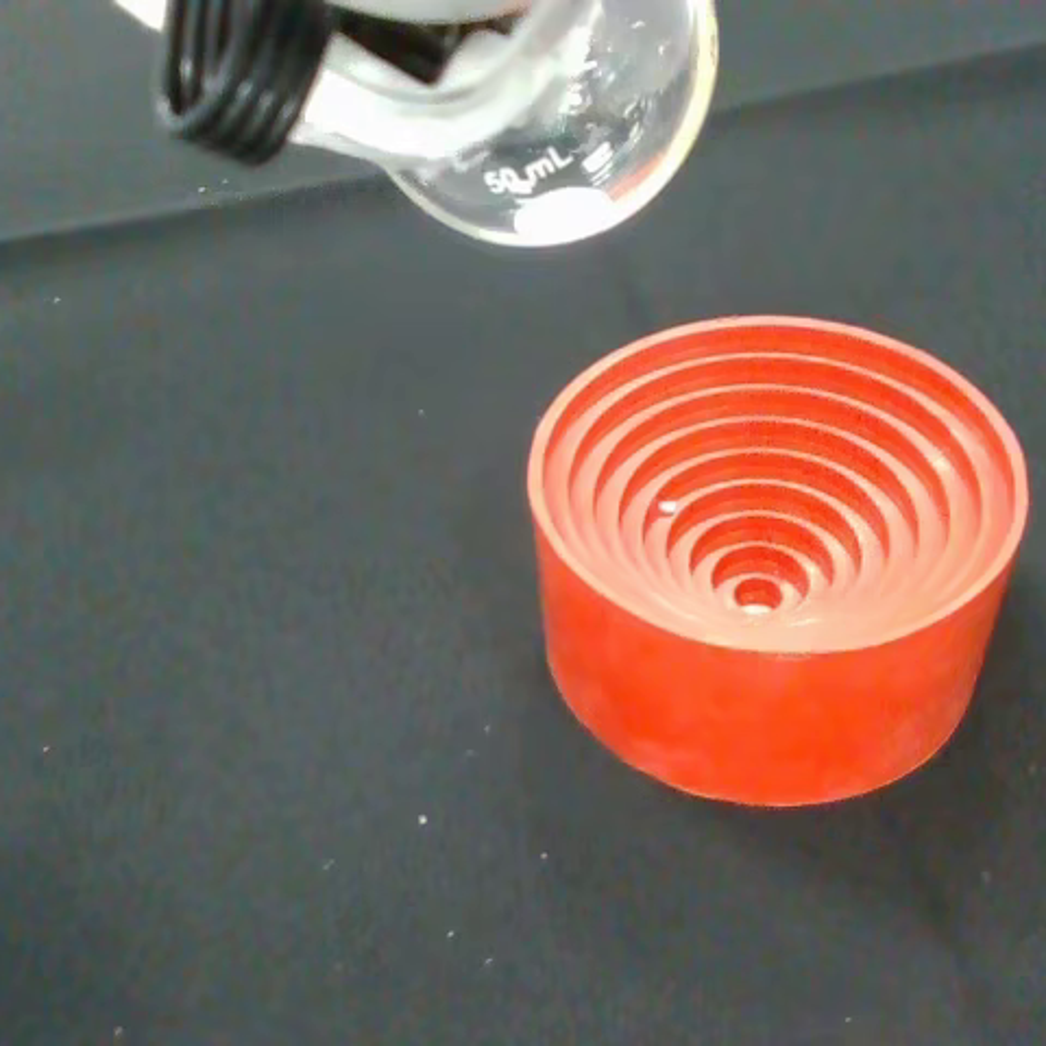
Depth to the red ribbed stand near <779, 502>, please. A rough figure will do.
about 29 cm
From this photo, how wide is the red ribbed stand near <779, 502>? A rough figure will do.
about 9 cm
